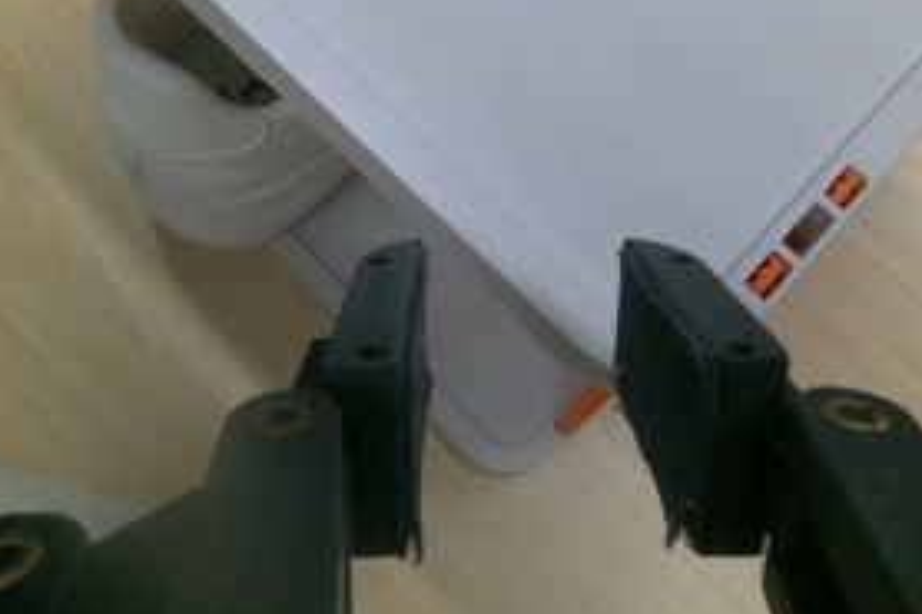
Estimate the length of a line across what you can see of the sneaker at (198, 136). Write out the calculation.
Real size ≈ 9.9 cm
Opposite edges: (93, 32), (288, 226)
Size in the image = sqrt((288 - 93)^2 + (226 - 32)^2) = 275 px
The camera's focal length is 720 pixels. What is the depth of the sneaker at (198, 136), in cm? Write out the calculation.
Depth = focal length * real size / size in the image = 720 * 9.9 / 275 = 25.9 cm
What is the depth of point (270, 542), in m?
0.054
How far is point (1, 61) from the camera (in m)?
0.334
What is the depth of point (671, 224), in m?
0.133
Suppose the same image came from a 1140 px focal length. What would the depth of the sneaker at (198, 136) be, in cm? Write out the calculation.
Depth = focal length * real size / size in the image = 1140 * 9.9 / 275 = 41.0 cm
